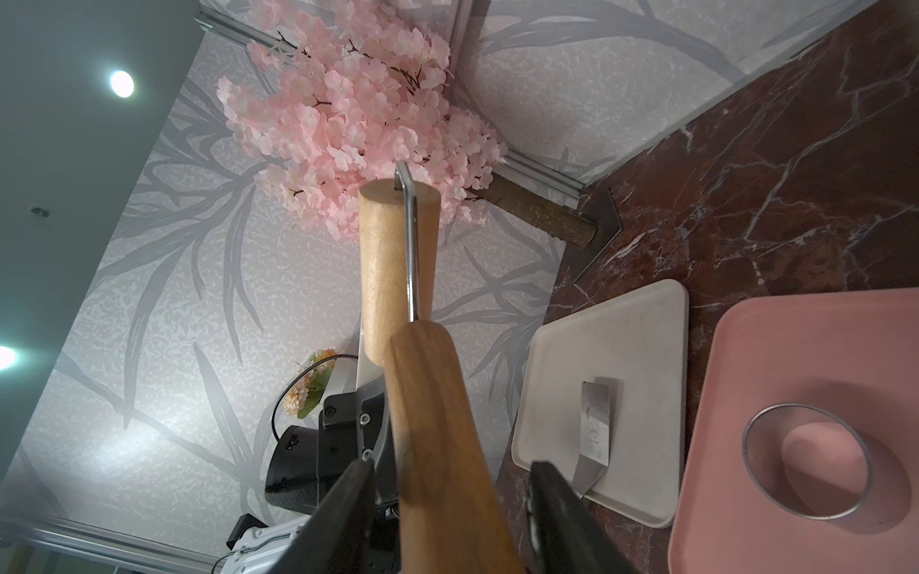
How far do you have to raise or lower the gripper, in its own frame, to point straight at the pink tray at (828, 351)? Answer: Down: 6.7 centimeters
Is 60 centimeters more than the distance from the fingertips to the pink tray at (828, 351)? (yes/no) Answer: Yes
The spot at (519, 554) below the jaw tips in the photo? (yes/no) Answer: Yes
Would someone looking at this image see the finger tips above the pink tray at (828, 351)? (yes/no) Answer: No
